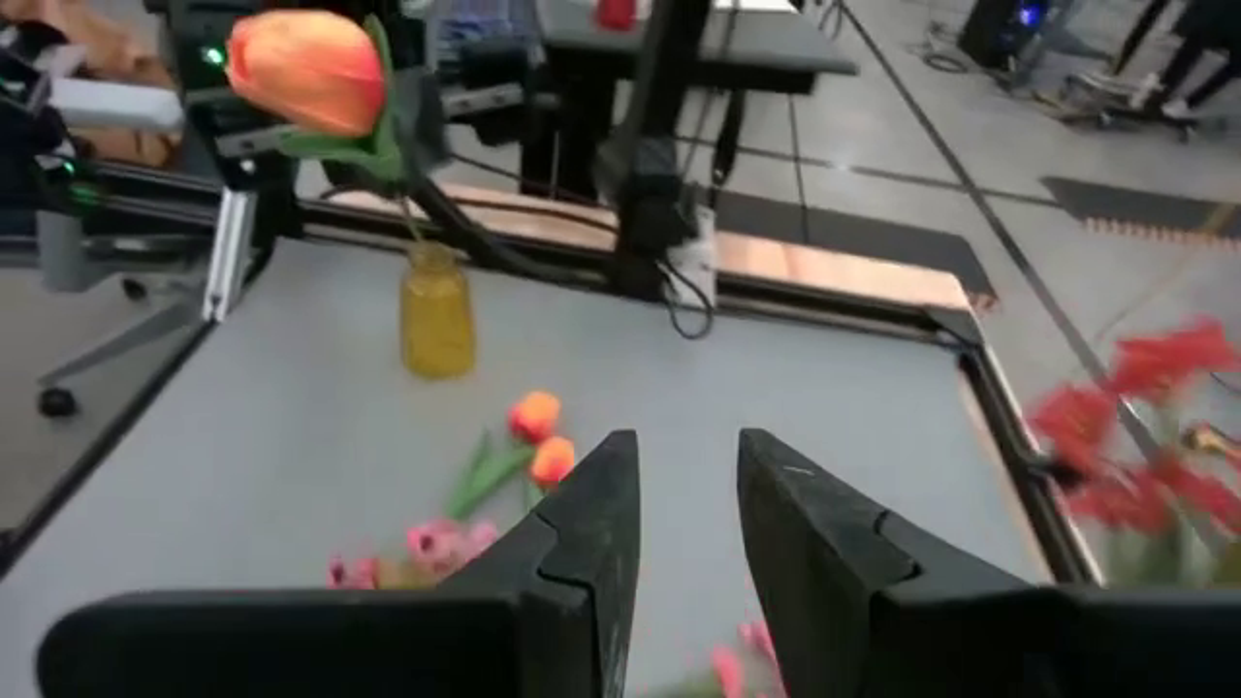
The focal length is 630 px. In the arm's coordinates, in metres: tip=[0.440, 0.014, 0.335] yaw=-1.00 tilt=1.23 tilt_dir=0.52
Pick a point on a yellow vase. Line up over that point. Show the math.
Yellow vase: pixel (437, 318)
Going straight down, the gripper lands: below the image
Offset right in the image ~ -0.132 m
Offset up in the image ~ 0.343 m
Image right, in the arm's axes = (cos(yaw), sin(yaw)) = (cos(-1.00), sin(-1.00)) = (0.540, -0.841)
Image up, in the arm's axes = (-sin(yaw), cos(yaw)) = (0.841, 0.540)
Move = offset right * image right + offset up * image up = -0.132 * (0.540, -0.841) + 0.343 * (0.841, 0.540) = (0.217, 0.296) m
Target = tip + move = (0.440, 0.014) + (0.217, 0.296) = (0.657, 0.310) m
Length of the move = sqrt(0.217**2 + 0.296**2) = 0.367 m
Already lined up (within 0.02 m)? 0.367 >= 0.02, so no
